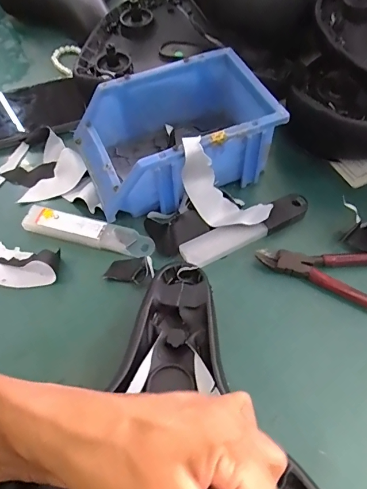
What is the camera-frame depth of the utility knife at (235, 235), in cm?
36.2
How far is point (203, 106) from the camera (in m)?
0.351
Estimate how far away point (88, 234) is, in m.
0.362
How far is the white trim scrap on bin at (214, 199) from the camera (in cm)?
34.6
